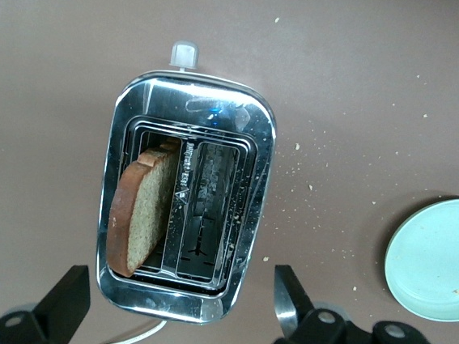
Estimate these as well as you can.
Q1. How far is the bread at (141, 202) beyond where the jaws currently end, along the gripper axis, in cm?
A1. ~9.6 cm

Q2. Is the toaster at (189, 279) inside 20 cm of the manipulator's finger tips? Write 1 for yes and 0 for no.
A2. 1

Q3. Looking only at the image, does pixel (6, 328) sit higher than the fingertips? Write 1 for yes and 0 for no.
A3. 0

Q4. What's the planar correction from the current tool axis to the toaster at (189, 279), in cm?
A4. left by 0.2 cm, down by 7.5 cm

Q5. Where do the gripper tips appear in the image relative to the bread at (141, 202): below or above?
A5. below

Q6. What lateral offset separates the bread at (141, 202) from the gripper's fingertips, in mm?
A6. left by 40 mm

